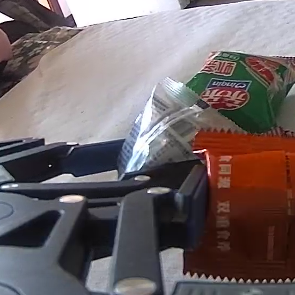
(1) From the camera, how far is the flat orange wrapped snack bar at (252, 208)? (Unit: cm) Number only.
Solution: 12.0
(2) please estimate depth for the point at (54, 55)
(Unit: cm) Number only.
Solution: 77.9
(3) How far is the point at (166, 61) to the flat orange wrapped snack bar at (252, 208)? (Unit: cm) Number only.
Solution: 46.7
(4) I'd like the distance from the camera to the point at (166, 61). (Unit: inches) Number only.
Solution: 22.2
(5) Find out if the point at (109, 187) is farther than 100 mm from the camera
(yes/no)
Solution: Yes.
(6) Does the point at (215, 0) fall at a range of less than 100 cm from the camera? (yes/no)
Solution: No.
